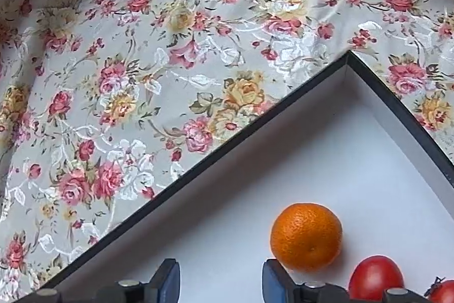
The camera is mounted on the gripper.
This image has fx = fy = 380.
The orange fruit measures 40 mm across.
Of the orange fruit and the cloth, the camera is farther from the cloth.
